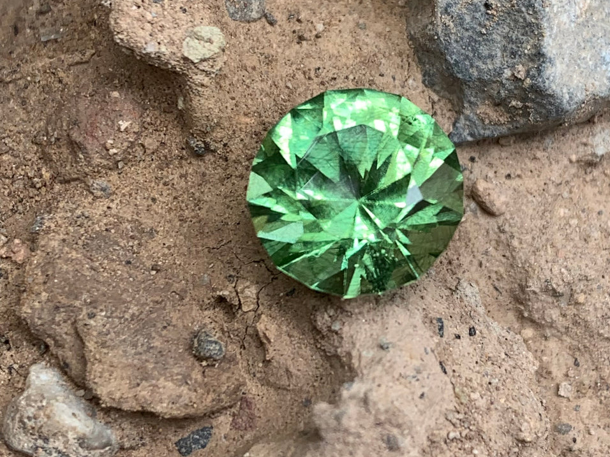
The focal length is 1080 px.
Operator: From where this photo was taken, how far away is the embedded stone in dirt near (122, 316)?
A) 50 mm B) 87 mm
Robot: A
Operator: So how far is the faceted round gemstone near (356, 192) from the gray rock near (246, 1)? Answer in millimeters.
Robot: 12 mm.
